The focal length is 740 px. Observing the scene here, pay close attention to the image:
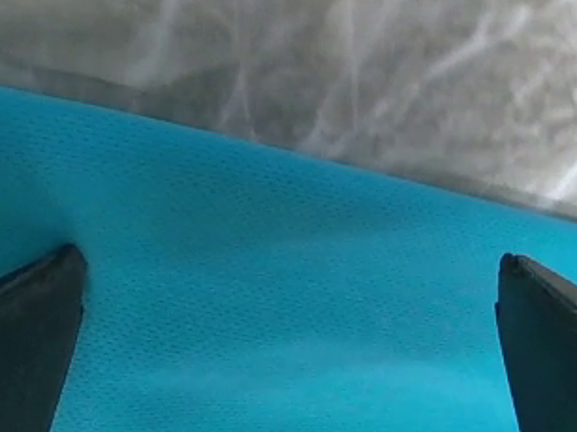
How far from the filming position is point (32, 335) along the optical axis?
0.129m

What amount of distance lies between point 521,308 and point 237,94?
6.8cm

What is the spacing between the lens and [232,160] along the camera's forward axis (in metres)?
0.149

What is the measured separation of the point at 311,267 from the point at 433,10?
6.2cm

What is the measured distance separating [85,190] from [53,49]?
0.027 metres

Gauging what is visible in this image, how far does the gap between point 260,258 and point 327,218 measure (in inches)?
0.67

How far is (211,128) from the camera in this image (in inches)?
5.84

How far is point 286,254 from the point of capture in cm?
16.3

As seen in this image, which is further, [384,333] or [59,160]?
[384,333]

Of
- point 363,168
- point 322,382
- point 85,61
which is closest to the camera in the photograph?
point 85,61

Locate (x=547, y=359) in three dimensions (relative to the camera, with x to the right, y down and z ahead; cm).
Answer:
(4.1, 2.3, 11.5)

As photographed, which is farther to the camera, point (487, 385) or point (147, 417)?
point (487, 385)

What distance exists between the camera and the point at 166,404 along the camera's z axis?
176mm

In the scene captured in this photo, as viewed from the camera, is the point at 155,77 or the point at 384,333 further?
the point at 384,333

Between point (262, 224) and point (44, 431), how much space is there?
0.058m

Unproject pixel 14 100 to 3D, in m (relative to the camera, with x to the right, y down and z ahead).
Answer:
(-0.048, -0.020, 0.129)

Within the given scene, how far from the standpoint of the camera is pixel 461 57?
0.158 metres

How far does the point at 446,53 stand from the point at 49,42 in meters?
0.081

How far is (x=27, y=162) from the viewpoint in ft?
0.440

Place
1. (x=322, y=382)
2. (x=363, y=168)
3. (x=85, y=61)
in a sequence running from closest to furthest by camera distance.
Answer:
1. (x=85, y=61)
2. (x=363, y=168)
3. (x=322, y=382)

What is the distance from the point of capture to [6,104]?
0.422ft

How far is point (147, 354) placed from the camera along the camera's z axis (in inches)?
6.53

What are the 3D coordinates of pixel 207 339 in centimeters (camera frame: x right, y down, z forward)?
(-1.8, 2.8, 16.9)
